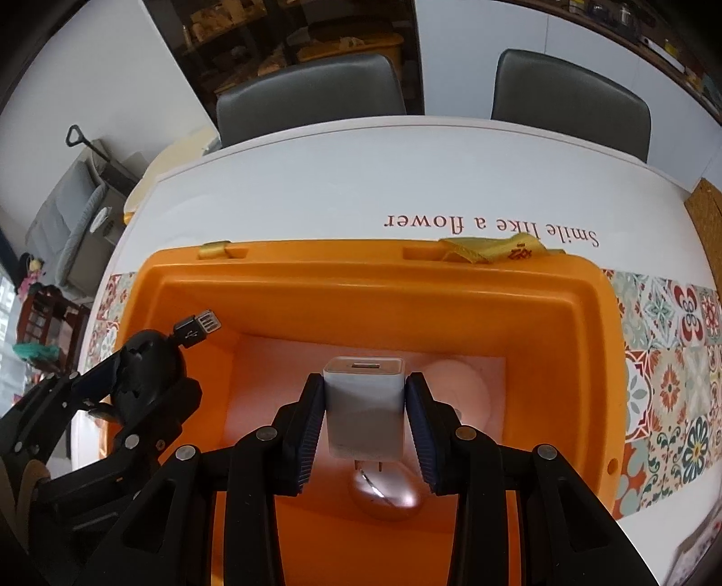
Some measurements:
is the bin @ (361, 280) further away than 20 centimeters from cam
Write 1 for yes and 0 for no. 0
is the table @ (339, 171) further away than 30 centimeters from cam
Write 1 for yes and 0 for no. 1
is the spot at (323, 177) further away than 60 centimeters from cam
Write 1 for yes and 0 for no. 0
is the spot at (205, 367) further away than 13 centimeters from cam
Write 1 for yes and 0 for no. 1
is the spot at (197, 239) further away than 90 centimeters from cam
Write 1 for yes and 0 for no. 0
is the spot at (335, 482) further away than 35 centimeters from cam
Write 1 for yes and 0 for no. 0
